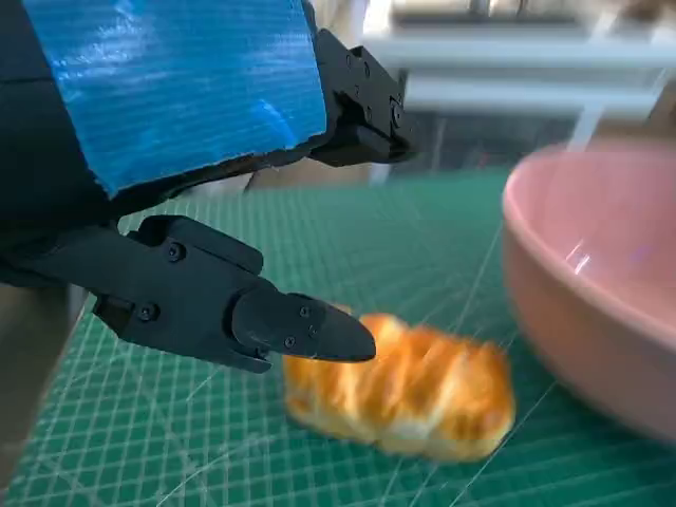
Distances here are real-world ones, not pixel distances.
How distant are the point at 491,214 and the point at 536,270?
21.1 centimetres

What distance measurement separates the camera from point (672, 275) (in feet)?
0.918

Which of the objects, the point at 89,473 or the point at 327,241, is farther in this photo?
the point at 327,241

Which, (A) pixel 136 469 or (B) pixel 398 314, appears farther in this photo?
(B) pixel 398 314

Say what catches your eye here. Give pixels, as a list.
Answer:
- bowl (598, 276)

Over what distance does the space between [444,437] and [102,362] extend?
19.7 cm

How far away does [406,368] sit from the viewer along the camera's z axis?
189 millimetres

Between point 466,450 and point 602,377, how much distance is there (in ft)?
0.216

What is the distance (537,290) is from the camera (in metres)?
0.186

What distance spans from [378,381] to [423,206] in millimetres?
238

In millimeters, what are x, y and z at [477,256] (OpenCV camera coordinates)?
(113, 0, 331)

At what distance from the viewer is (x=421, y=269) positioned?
315mm

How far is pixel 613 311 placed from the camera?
15.0 centimetres

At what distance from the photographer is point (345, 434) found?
7.76 inches

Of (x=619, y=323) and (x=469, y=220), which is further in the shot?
(x=469, y=220)

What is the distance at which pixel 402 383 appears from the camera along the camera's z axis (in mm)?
185

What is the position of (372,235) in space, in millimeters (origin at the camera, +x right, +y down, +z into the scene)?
(30, -18, 354)

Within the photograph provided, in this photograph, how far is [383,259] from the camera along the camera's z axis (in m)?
0.326
